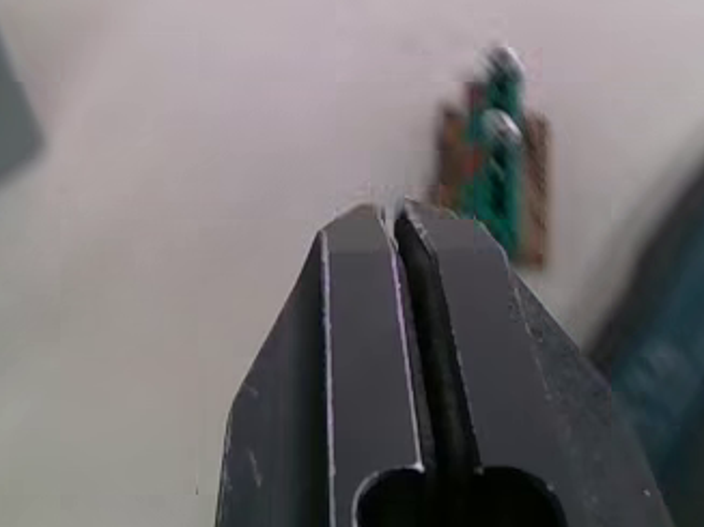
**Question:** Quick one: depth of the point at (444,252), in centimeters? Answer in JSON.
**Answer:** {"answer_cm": 7.8}

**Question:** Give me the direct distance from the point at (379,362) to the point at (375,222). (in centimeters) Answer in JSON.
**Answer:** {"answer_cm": 2.1}

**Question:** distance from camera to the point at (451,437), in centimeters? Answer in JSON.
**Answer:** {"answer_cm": 6.4}

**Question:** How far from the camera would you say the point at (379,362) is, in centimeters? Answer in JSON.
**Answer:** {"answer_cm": 6.7}

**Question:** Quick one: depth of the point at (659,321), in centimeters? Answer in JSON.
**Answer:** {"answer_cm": 16.5}

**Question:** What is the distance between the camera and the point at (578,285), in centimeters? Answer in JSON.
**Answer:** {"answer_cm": 18.7}

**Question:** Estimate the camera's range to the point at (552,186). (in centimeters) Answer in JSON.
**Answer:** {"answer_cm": 19.9}

